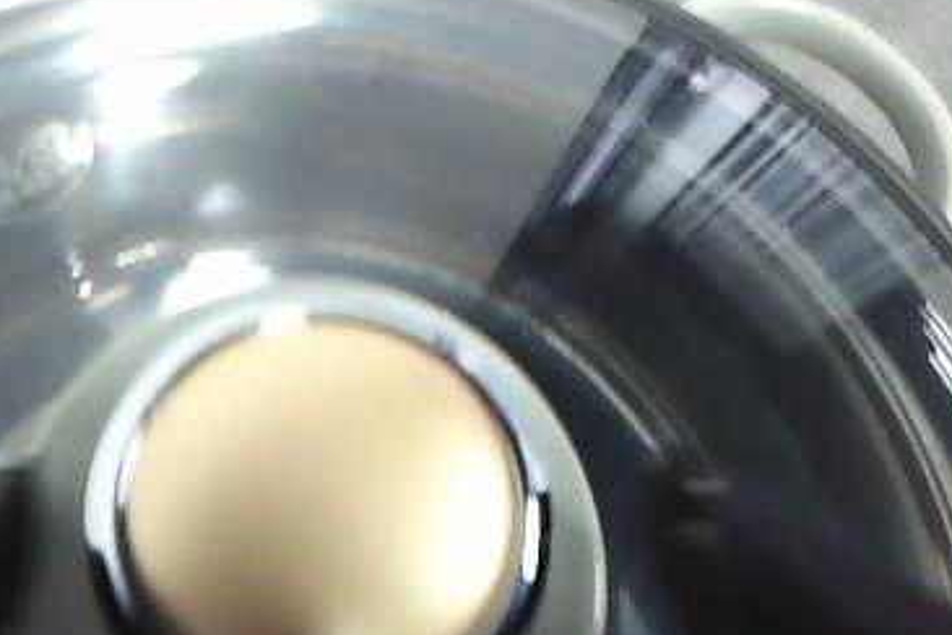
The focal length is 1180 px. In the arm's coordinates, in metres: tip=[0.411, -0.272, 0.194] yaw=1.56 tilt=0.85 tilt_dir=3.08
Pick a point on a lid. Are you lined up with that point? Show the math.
Lid: at (157, 199)
Where the gripper would land if it went straight down: (341, 492)
Gap right in the image ≈ -0.030 m
Gap up in the image ≈ 0.071 m
Image right, in the arm's axes = (cos(yaw), sin(yaw)) = (cos(1.56), sin(1.56)) = (0.011, 1.000)
Image up, in the arm's axes = (-sin(yaw), cos(yaw)) = (-1.000, 0.011)
Move = gap right × image right + gap up × image up = -0.030 × (0.011, 1.000) + 0.071 × (-1.000, 0.011) = (-0.071, -0.029) m
New position = tip + move = (0.411, -0.272) + (-0.071, -0.029) = (0.340, -0.301) m
Distance to move = √((-0.071)² + (-0.029)²) = 0.077 m
Lined up (within 0.02 m)? 0.077 ≥ 0.02, so no
